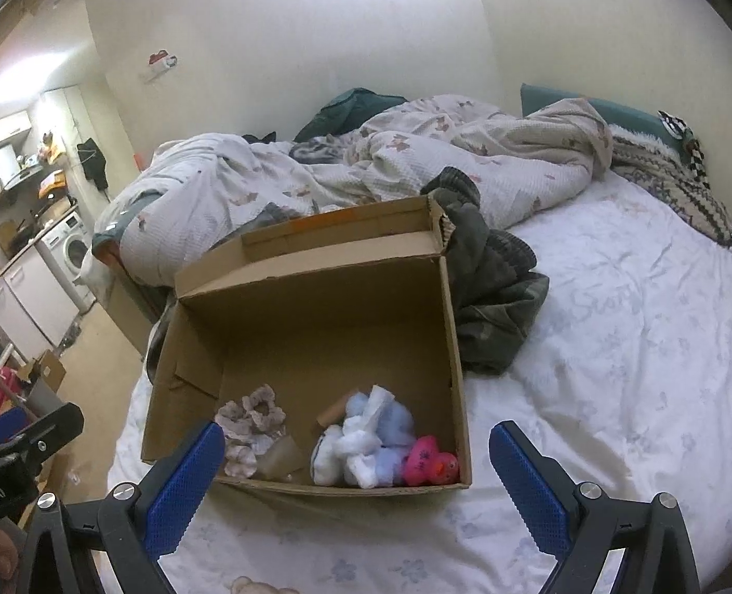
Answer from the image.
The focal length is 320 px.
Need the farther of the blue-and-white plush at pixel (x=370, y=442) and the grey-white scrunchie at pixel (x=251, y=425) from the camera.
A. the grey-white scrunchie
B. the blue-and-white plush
A

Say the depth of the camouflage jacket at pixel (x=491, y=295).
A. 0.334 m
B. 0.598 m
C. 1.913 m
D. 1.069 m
A

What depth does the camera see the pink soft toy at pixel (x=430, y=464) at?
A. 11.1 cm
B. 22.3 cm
B

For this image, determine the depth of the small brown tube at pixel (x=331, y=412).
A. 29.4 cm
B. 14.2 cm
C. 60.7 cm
A

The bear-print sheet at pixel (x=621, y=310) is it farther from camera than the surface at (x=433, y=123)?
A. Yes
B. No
B

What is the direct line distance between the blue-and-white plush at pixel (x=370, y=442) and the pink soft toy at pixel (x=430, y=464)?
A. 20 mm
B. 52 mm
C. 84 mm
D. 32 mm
B

